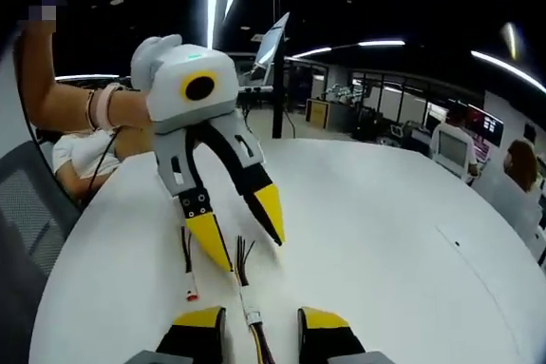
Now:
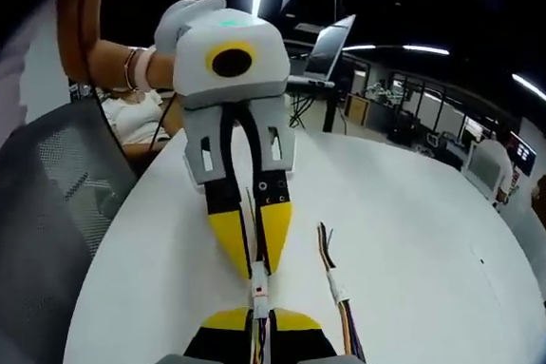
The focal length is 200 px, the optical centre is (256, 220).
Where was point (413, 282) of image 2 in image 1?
[363, 290]
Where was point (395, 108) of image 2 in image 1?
[356, 106]
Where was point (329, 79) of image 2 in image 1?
[266, 83]
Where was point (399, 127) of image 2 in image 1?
[361, 124]
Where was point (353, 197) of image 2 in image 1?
[288, 202]
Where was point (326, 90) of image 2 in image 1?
[267, 96]
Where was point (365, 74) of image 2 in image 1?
[323, 78]
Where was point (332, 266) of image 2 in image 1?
[248, 285]
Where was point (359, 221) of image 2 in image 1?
[291, 228]
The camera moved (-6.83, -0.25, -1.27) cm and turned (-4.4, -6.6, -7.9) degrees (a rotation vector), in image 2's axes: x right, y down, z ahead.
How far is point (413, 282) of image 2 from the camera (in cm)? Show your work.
Match in image 1: (363, 290)
Lens distortion: too large to triangulate
Depth by eye ~ 16.7 cm
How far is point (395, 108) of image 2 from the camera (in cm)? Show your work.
Match in image 1: (356, 106)
Lens distortion: too large to triangulate
Depth by eye ~ 305.1 cm
